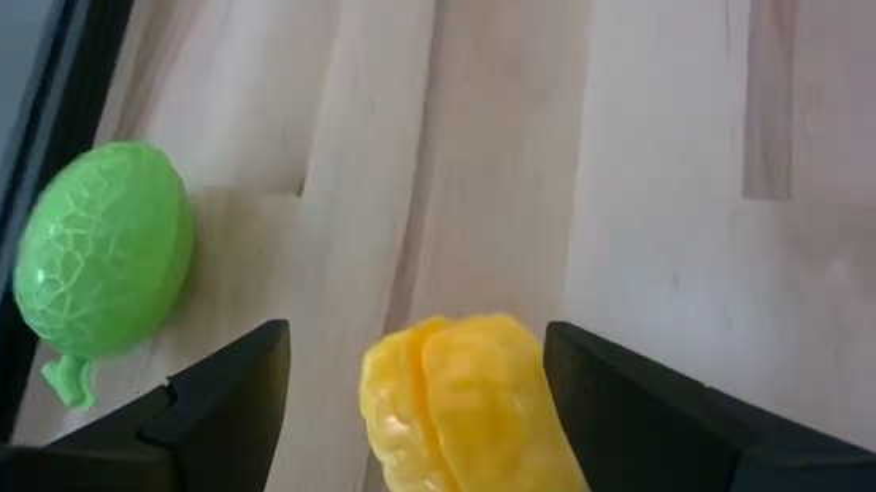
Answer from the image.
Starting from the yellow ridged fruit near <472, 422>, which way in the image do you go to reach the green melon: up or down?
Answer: up
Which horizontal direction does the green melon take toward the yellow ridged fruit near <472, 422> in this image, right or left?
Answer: right
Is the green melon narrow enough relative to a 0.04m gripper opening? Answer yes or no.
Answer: no
